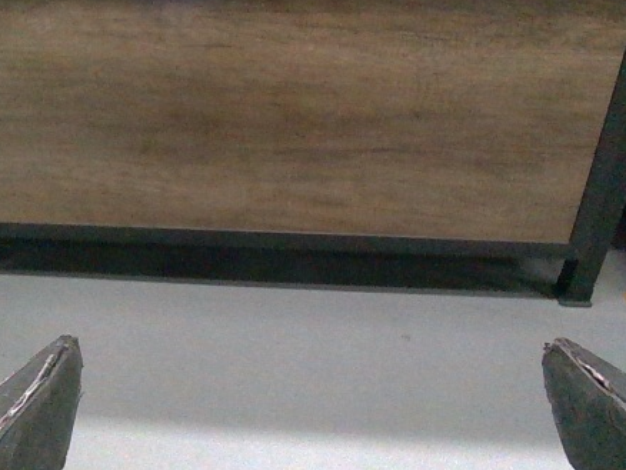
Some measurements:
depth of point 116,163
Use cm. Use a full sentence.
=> The photo places point 116,163 at a depth of 84.0 centimetres.
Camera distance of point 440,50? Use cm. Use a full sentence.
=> The camera sees point 440,50 at a depth of 76.2 centimetres.
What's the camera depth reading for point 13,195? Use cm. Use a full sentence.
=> From the lens, point 13,195 is about 87.1 centimetres away.
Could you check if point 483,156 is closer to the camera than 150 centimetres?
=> Yes.
